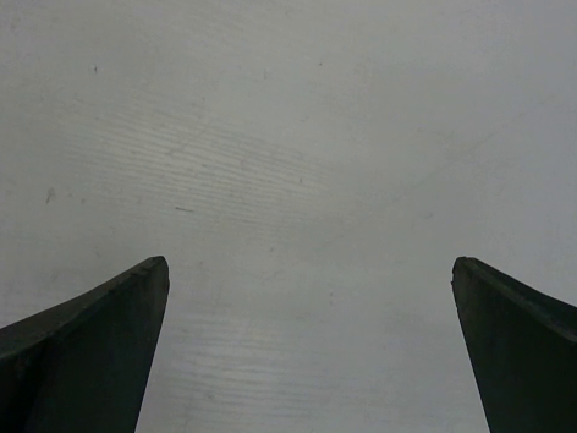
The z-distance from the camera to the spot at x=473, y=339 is 0.13m.
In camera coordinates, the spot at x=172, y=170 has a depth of 0.25m.
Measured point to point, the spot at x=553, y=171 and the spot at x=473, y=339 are 0.24m apart.
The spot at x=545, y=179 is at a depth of 0.32m.
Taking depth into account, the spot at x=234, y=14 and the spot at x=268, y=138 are 0.07m apart.
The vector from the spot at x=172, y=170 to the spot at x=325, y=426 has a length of 0.16m.
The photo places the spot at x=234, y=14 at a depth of 0.26m.
